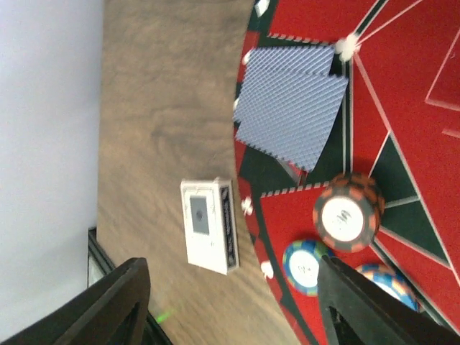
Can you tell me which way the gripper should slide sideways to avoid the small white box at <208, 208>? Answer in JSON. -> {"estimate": "right"}
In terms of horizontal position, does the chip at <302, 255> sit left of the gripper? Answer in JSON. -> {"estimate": false}
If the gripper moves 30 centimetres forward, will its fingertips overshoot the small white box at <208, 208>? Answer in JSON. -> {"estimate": true}
